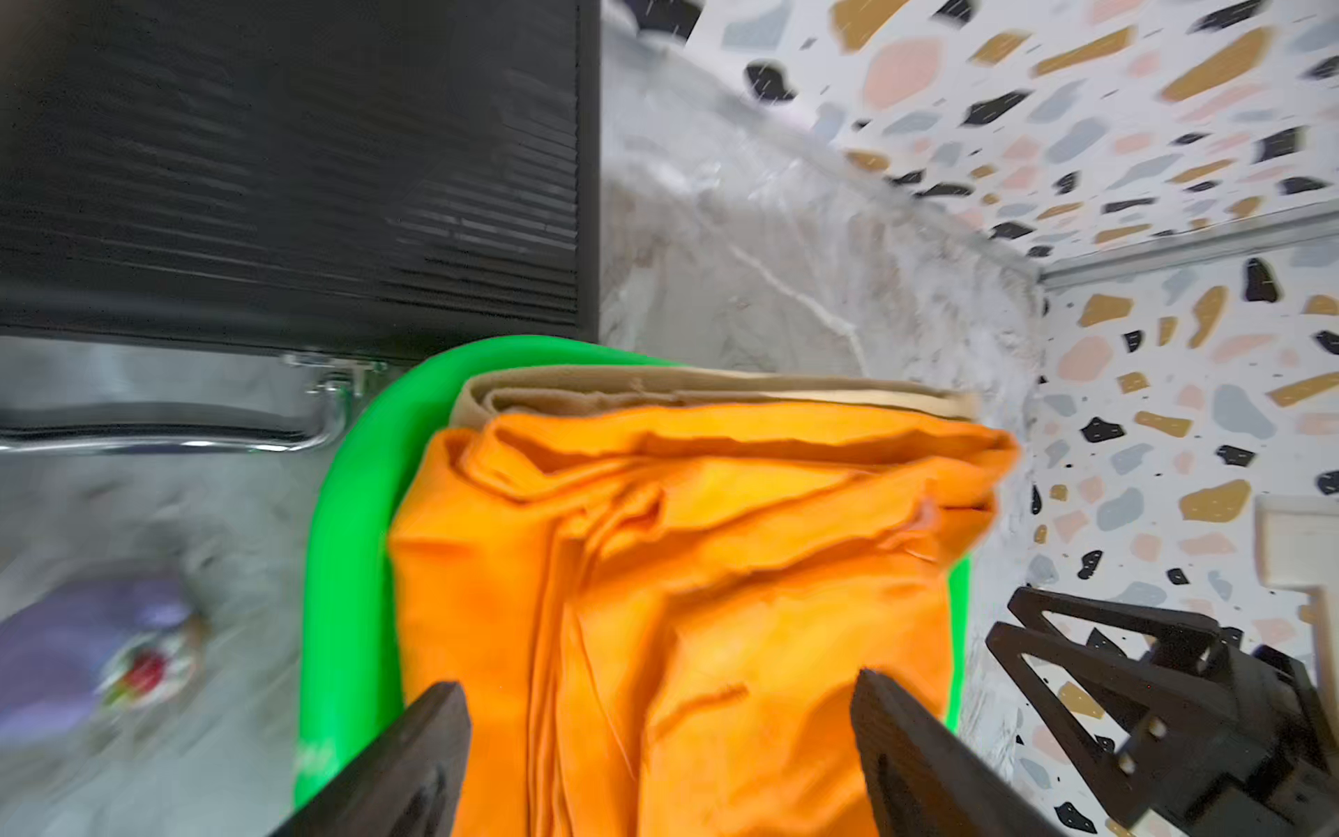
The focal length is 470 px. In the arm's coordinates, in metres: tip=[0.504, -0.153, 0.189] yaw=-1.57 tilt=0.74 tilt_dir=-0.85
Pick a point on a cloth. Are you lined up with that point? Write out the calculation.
Cloth: pixel (662, 573)
Going straight down, the gripper lands at: (548, 594)
Error right in the image ≈ 0.036 m
Error up in the image ≈ 0.002 m
Image right, in the arm's axes = (cos(yaw), sin(yaw)) = (cos(-1.57), sin(-1.57)) = (0.001, -1.000)
Image up, in the arm's axes = (-sin(yaw), cos(yaw)) = (1.000, 0.001)
Move = error right * image right + error up * image up = 0.036 * (0.001, -1.000) + 0.002 * (1.000, 0.001) = (0.002, -0.036) m
New position = tip + move = (0.504, -0.153) + (0.002, -0.036) = (0.506, -0.189) m
Distance to move = sqrt(0.002^2 + (-0.036)^2) = 0.036 m
Lined up (within 0.02 m)? 0.036 >= 0.02, so no
